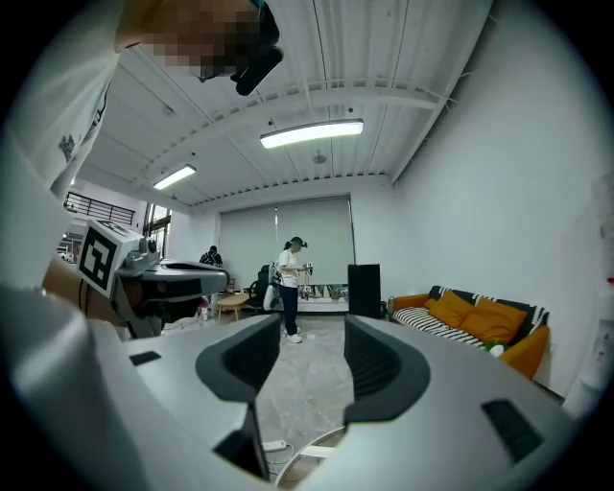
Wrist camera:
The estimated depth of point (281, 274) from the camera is 2.13 m.
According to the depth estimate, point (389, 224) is 2.85 m from the camera.
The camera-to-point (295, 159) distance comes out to 2.42 m.
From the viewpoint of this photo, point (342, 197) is 3.31 m away.
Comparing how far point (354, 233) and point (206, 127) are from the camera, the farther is point (354, 233).
